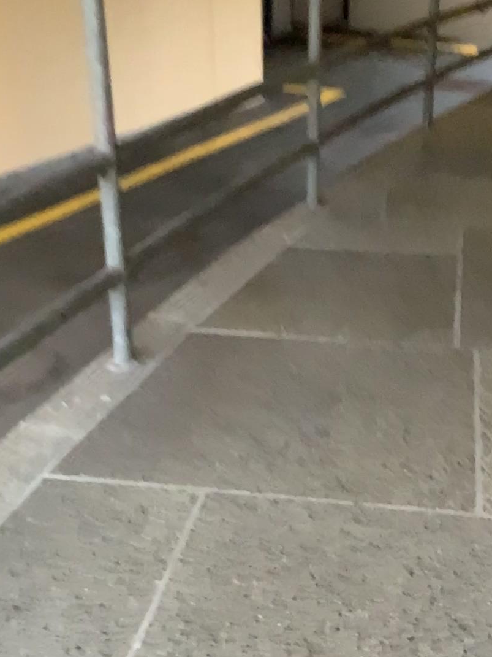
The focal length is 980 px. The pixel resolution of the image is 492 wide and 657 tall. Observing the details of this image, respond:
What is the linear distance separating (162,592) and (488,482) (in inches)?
24.5

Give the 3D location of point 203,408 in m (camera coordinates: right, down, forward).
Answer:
(-0.09, 0.16, 2.00)

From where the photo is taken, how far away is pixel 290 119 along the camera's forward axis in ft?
9.79

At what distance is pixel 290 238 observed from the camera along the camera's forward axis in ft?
9.86

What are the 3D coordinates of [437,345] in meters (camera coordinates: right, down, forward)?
(0.45, 0.04, 2.27)

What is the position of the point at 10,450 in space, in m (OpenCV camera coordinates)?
(-0.45, 0.23, 1.89)

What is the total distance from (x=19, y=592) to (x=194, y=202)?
126 cm

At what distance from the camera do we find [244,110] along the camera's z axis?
2.67 metres

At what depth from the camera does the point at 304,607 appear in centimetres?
145

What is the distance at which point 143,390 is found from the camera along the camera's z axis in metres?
2.09

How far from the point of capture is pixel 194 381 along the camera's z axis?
2122mm

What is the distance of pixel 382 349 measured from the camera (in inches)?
88.8

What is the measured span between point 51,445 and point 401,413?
688 mm

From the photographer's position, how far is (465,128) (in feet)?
13.7

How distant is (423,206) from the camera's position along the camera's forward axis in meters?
3.33
